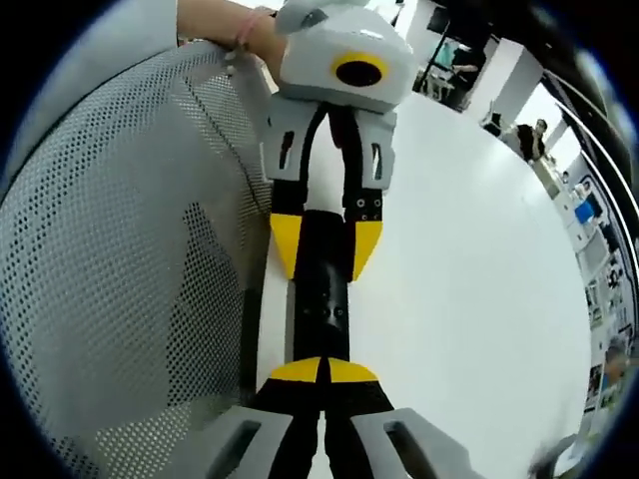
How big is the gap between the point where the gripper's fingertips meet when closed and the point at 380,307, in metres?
0.051

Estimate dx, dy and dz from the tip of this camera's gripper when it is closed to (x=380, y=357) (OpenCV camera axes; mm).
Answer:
(34, 22, 15)

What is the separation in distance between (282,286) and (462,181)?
331 millimetres

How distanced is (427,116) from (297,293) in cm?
54.9

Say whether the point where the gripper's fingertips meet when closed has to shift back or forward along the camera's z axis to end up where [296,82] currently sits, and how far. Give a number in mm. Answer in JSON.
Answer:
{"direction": "back", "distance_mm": 39}

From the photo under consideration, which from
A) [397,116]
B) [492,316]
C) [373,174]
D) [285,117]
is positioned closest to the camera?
[285,117]

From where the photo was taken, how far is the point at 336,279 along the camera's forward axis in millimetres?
158

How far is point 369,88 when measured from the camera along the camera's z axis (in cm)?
8.9

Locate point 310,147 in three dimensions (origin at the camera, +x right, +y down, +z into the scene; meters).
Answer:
(-0.008, -0.077, 0.136)

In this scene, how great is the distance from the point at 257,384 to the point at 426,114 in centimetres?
63.5

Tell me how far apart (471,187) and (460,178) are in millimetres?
25

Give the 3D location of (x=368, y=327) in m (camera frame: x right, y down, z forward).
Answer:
(0.037, 0.055, 0.152)

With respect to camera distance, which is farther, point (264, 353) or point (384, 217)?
point (384, 217)

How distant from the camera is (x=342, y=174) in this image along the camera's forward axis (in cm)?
22.2

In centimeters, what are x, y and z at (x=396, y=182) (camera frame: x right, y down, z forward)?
(9.2, -9.0, 23.5)

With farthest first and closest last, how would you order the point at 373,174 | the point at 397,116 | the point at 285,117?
the point at 397,116, the point at 373,174, the point at 285,117

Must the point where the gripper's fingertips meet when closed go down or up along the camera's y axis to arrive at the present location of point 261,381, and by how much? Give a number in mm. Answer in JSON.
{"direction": "down", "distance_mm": 30}

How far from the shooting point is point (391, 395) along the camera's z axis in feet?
0.424

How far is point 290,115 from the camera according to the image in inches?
4.52

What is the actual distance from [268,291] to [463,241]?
226 millimetres

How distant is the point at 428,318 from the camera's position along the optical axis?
0.163m

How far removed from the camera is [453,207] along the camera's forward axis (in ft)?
0.785

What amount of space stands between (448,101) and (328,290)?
252.1 centimetres

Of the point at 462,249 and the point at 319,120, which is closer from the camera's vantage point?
the point at 319,120

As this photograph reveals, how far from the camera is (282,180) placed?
13.1 cm

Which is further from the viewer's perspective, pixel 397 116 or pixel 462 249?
pixel 397 116

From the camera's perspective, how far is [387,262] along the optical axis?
18.1 cm
